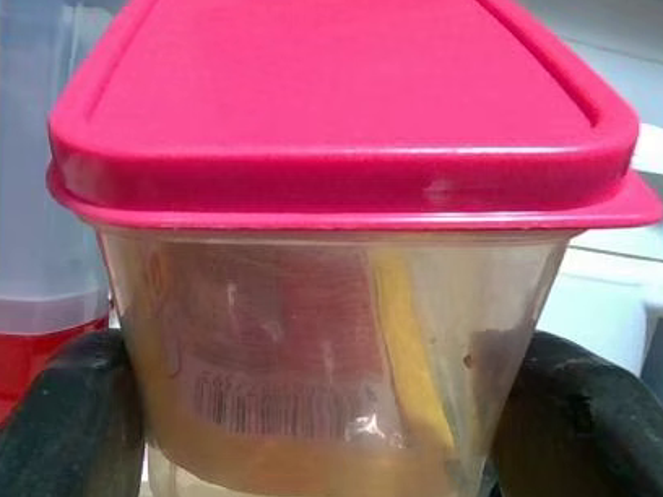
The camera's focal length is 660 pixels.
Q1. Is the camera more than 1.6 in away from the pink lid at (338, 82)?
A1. yes

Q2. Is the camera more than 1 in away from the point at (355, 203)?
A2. yes

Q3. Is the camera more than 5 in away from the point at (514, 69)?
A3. no

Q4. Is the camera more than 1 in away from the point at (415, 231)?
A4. yes

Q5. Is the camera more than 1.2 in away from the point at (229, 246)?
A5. yes

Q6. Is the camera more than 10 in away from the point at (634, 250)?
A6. yes

